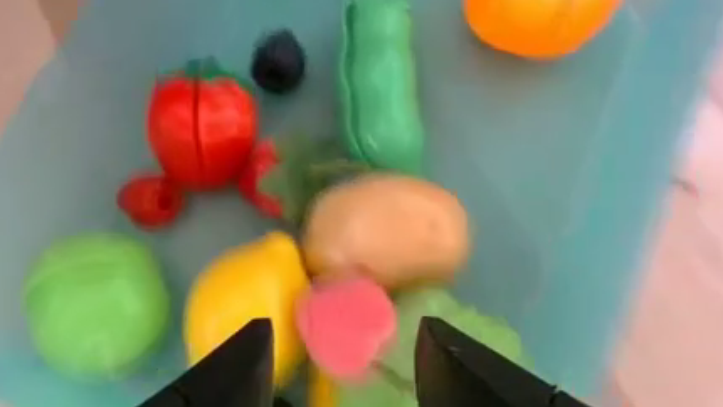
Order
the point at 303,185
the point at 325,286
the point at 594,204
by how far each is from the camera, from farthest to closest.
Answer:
1. the point at 594,204
2. the point at 303,185
3. the point at 325,286

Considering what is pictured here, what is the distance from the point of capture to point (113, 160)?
22.7cm

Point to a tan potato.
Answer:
[389,229]

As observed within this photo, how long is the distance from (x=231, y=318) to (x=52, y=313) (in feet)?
0.20

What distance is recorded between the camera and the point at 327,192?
191 mm

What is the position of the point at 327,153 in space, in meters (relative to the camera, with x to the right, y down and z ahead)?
(-0.013, -0.018, 0.206)

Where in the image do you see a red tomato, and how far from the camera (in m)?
(202, 121), 0.188 m

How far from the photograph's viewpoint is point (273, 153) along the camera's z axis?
7.86 inches

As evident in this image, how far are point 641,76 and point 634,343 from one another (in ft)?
0.36

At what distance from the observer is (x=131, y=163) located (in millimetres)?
226

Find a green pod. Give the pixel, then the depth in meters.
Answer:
(380, 78), 0.207 meters

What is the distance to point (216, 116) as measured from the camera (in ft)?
0.62

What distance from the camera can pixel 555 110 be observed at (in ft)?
0.77

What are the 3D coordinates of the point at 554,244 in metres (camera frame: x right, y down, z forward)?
(0.072, 0.016, 0.215)

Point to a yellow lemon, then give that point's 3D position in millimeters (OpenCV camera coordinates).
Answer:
[242, 296], at (-37, 29, 167)

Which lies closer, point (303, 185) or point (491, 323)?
point (491, 323)

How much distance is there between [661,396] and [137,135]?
8.95 inches

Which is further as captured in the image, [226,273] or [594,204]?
[594,204]

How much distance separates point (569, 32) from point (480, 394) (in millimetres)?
169

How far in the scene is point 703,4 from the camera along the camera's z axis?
9.89 inches

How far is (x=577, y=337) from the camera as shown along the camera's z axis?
204 millimetres
